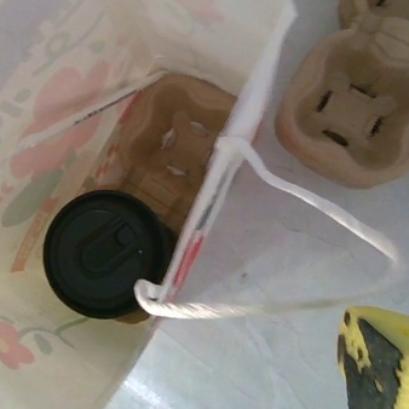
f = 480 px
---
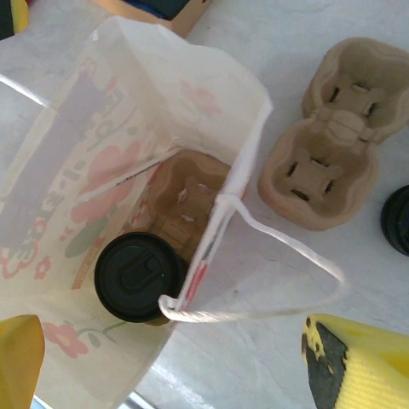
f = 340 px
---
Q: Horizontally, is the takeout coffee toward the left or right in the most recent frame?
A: Left.
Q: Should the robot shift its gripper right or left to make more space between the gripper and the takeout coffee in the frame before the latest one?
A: Right.
